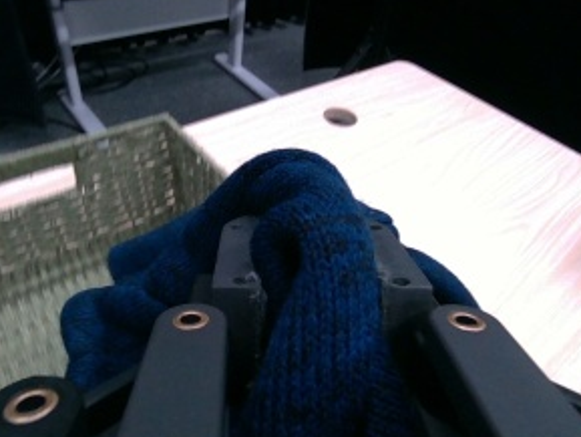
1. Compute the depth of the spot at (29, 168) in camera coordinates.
About 1.1 ft.
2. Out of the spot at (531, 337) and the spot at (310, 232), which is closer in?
The spot at (310, 232).
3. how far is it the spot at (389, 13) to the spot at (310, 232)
About 5.7 ft.
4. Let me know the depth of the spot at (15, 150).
About 4.8 ft.
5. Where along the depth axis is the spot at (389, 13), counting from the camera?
About 5.3 ft.
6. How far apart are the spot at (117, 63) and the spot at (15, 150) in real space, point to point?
About 2.4 ft.
